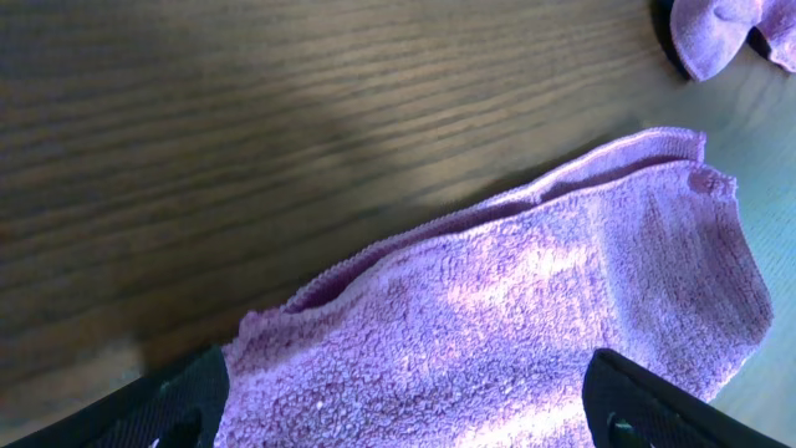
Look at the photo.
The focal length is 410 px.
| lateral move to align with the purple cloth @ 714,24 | 20 centimetres to the right |
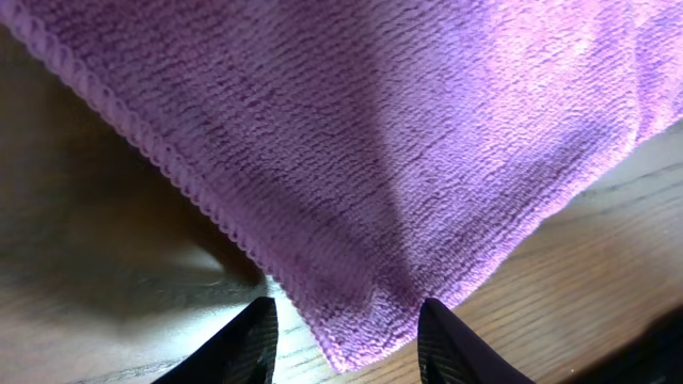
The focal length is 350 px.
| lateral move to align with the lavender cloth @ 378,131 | 1 centimetre to the right |
